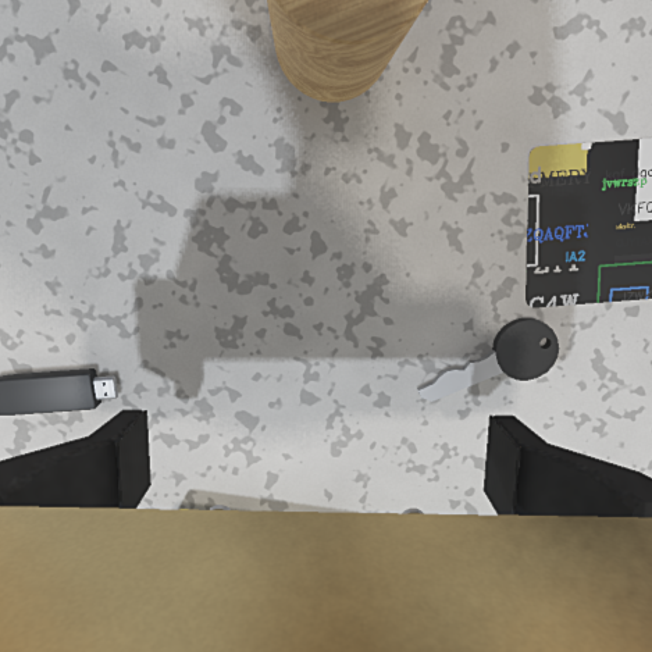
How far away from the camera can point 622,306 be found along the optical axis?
18.1 centimetres

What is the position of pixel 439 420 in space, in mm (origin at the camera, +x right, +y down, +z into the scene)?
(42, 35, 188)

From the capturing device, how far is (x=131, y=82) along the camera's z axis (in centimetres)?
15.5

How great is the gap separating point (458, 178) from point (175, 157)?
93 mm

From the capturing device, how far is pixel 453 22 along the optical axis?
156mm

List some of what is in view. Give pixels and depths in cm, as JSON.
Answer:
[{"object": "plug", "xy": [50, 391], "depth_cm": 17.2}, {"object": "card", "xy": [615, 221], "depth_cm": 17.2}, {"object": "key", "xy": [505, 357], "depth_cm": 17.9}]

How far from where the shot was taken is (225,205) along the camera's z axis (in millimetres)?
166

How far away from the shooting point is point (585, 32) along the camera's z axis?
0.519ft

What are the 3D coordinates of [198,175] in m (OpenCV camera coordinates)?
(-0.042, -0.049, 0.163)

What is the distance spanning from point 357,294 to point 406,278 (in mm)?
17

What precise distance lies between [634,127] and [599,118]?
12 mm

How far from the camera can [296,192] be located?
0.166 meters

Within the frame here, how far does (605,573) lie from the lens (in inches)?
2.85

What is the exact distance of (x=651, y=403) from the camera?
0.190 metres

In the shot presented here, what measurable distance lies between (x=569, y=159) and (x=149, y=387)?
0.162 metres
